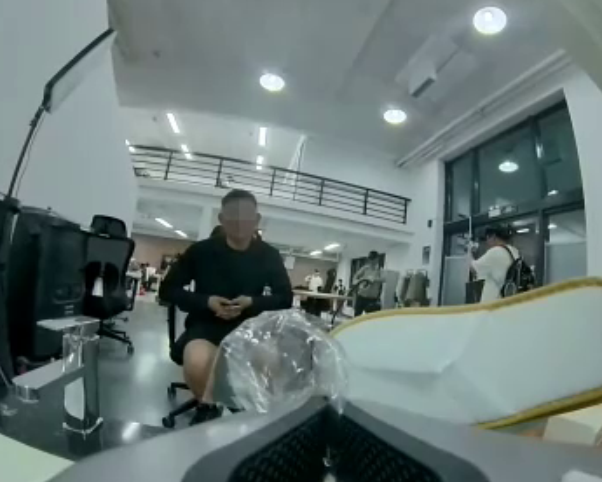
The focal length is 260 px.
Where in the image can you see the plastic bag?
[278, 360]

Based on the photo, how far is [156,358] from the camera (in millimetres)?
2169

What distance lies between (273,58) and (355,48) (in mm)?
1801

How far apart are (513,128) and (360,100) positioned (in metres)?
3.60

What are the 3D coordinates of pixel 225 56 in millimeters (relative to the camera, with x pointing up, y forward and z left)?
(4196, 5391, 1740)

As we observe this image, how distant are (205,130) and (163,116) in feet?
4.29

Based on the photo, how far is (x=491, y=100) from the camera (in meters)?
4.22

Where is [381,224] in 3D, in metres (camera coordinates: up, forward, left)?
(0.468, 6.886, -2.146)

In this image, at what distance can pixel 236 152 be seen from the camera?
860.9cm

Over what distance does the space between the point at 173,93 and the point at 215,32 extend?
2.25 meters

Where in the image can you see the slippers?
(499, 353)

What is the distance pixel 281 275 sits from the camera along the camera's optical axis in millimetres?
1393

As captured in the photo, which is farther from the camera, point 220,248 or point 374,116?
point 374,116

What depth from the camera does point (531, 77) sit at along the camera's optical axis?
3.40 metres

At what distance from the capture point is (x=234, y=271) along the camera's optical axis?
51.30 inches

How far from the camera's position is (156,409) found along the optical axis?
1.31 meters

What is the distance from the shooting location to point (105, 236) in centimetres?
193.7

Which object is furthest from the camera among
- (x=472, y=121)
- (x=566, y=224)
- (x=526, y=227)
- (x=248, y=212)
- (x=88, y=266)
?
(x=472, y=121)

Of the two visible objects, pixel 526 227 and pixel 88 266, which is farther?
pixel 526 227
